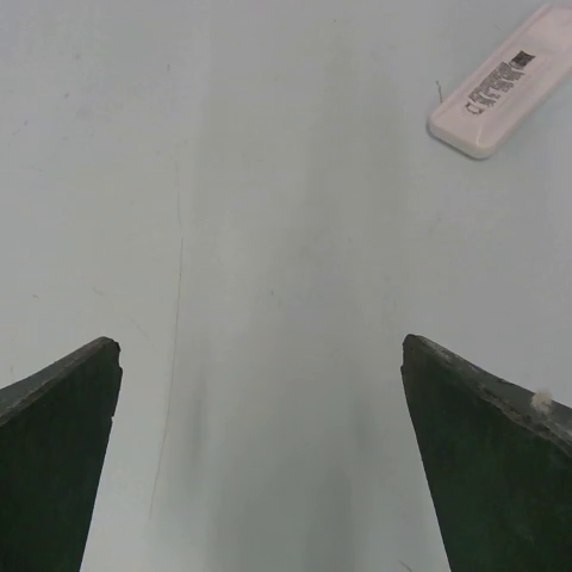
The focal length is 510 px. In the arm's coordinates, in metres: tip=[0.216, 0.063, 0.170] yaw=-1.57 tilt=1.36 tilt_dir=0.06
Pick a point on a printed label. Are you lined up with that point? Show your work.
Printed label: at (504, 78)
Going straight down, the gripper lands at: (342, 441)
Gap right in the picture ≈ 0.130 m
Gap up in the picture ≈ 0.234 m
Picture right, in the arm's axes = (cos(yaw), sin(yaw)) = (cos(-1.57), sin(-1.57)) = (0.001, -1.000)
Picture up, in the arm's axes = (-sin(yaw), cos(yaw)) = (1.000, 0.001)
Move = gap right × picture right + gap up × picture up = 0.130 × (0.001, -1.000) + 0.234 × (1.000, 0.001) = (0.234, -0.130) m
New position = tip + move = (0.216, 0.063) + (0.234, -0.130) = (0.450, -0.067) m
Length of the move = √(0.234² + (-0.130)²) = 0.268 m
Lined up (within 0.02 m)? 0.268 ≥ 0.02, so no
